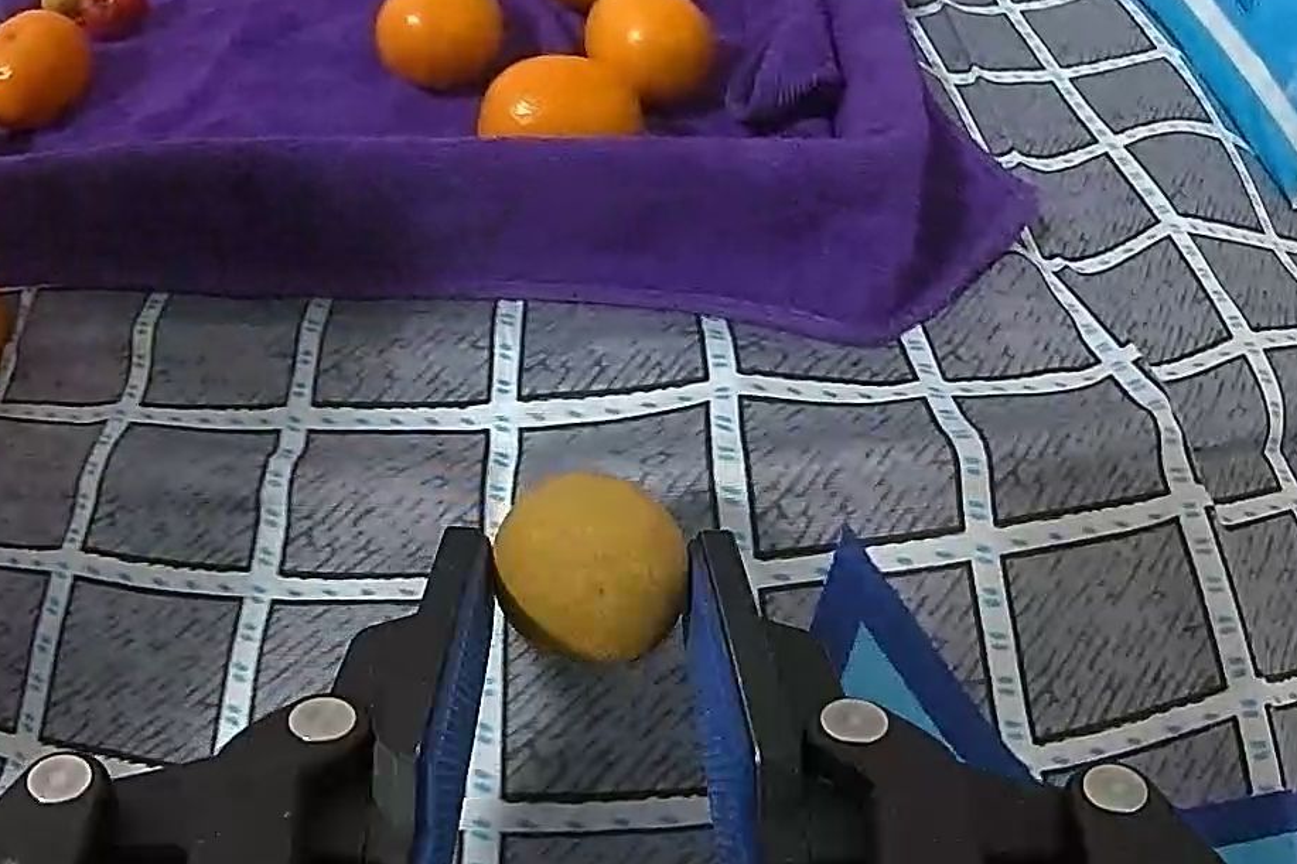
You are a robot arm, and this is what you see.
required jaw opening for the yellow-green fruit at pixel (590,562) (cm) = 2.4
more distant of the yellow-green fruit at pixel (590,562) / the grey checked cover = grey checked cover
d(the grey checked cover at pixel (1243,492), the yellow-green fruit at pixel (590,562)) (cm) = 13.2
